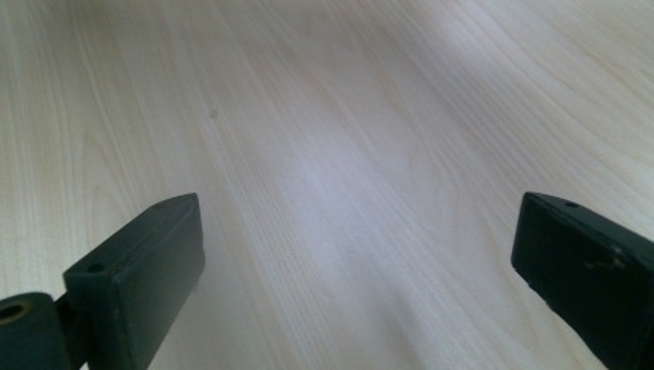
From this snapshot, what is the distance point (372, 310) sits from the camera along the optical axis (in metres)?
0.167

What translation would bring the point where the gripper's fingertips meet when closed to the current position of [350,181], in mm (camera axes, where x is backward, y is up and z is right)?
(-86, 9, 6)

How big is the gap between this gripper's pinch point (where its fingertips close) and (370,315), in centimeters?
8.0

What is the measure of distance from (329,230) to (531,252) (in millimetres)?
110

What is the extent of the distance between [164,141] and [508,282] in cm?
21.6

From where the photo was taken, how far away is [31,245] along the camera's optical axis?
0.185 metres

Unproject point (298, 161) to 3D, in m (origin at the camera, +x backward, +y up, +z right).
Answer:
(-0.205, 0.014, -0.017)

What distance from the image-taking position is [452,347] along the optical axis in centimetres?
15.8

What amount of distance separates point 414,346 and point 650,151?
0.185 meters

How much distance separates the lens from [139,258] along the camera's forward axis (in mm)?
64

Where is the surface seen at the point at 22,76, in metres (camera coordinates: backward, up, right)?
(-0.239, 0.078, -0.218)

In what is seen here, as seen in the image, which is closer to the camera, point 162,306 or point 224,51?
point 162,306

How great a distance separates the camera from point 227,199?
7.68 inches

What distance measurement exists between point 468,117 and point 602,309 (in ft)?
0.536

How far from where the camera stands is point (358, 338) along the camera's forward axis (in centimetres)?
16.1

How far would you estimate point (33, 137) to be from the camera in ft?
0.710

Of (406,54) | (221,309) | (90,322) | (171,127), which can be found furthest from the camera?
(406,54)

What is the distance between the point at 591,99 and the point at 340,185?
6.95 inches

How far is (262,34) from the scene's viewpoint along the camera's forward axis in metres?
0.253

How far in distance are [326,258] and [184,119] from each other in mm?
131

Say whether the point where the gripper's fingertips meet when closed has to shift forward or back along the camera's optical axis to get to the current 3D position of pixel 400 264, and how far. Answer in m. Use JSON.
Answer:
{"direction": "forward", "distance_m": 0.064}

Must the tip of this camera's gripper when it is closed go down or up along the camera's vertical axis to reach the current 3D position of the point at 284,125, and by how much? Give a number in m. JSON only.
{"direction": "up", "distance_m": 0.045}

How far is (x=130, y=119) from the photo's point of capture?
22.1 cm

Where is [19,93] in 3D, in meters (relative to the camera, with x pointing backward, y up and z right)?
(-0.233, 0.064, -0.215)

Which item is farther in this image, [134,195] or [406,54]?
[406,54]

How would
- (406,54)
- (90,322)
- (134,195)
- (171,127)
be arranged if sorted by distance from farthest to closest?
(406,54)
(171,127)
(134,195)
(90,322)
